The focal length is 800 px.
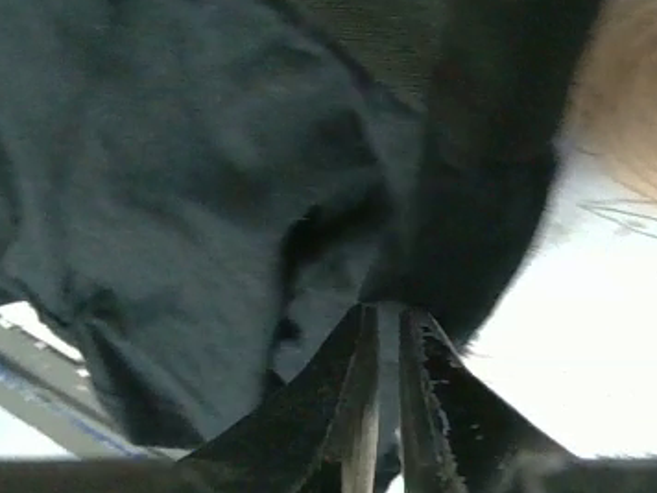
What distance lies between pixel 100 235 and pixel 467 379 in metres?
0.137

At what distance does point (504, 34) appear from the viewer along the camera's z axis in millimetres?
110

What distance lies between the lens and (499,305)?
16.5cm

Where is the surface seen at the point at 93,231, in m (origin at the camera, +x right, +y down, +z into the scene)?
(-0.061, -0.004, 0.215)

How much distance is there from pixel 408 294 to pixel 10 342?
270 mm

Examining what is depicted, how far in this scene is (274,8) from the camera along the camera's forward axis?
0.135 meters

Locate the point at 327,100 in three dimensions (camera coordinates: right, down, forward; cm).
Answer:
(0.0, -2.6, 14.3)

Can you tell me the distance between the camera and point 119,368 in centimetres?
25.4

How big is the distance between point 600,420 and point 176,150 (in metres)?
0.110

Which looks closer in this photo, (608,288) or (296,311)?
(608,288)

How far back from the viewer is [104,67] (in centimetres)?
17.2

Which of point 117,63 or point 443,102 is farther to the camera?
point 117,63

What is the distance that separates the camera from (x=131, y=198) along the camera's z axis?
19.6 centimetres

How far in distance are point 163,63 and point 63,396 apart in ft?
0.859

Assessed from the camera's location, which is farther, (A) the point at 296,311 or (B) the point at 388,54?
(A) the point at 296,311

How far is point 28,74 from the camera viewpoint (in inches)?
7.38

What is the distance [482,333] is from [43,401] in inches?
11.41

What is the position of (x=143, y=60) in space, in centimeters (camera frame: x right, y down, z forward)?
(-3.7, -3.8, 16.4)

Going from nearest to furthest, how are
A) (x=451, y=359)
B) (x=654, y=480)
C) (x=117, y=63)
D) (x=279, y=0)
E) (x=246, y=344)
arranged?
(x=654, y=480), (x=451, y=359), (x=279, y=0), (x=117, y=63), (x=246, y=344)

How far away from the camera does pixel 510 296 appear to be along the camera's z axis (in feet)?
0.530

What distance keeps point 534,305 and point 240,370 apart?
85mm

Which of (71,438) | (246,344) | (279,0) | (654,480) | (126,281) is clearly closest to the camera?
(654,480)

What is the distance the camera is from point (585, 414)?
0.572 ft
